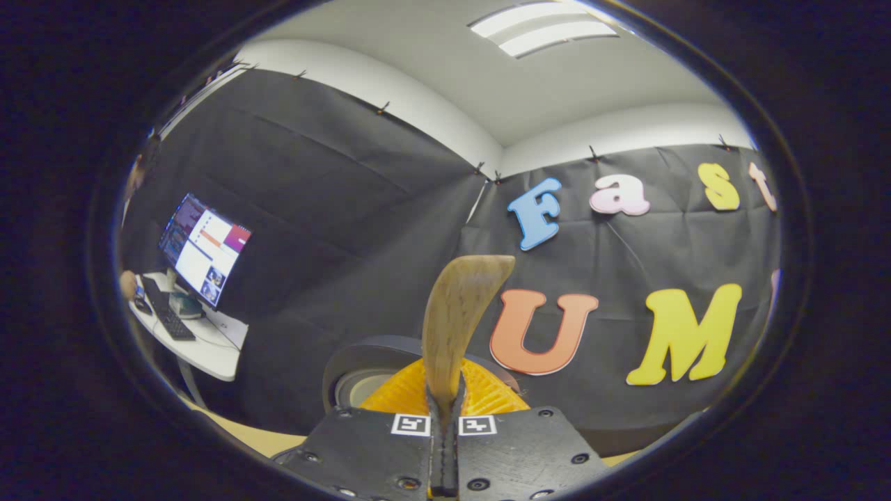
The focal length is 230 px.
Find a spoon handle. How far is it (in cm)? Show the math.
Pixel: (456, 320)
Endpoints: (425, 308), (474, 330)
Size in pixels = √((474 − 425)² + (330 − 308)²) = 54 px
Physical size ≈ 2.4 cm
Depth = focal length × physical size / size in pixels = 230 × 2.4 / 54 = 10.2 cm
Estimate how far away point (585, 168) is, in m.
0.843
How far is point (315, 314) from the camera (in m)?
0.884
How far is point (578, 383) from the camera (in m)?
0.486
